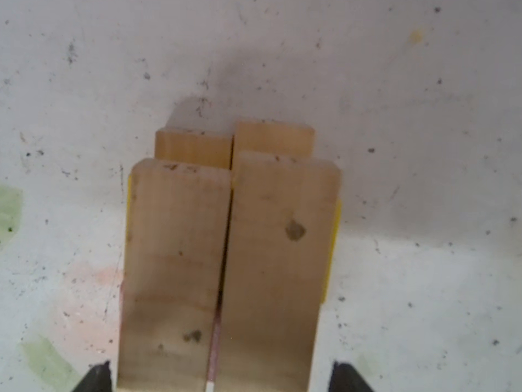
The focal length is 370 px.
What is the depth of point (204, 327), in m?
0.095
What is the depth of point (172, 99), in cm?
12.8
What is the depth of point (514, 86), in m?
0.119
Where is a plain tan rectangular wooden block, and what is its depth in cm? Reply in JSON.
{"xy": [284, 204], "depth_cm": 8.7}
